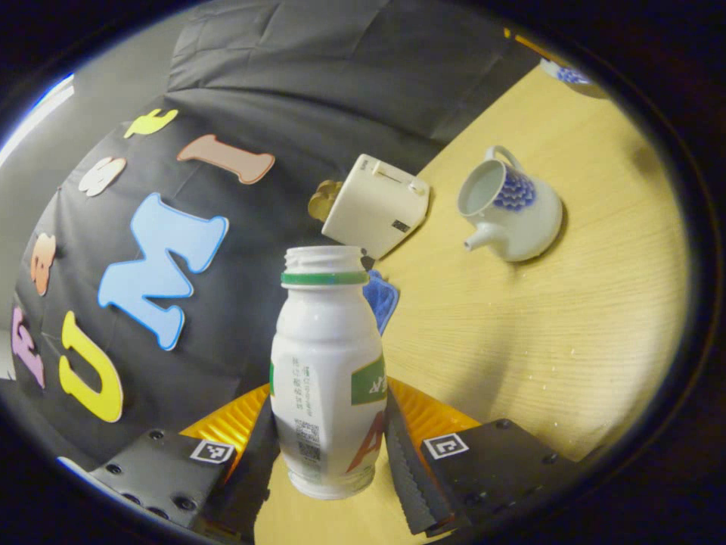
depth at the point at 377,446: 10 cm
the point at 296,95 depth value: 55 cm
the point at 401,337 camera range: 32 cm
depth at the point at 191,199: 45 cm
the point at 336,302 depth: 9 cm
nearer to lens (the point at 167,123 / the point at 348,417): The point at 348,417
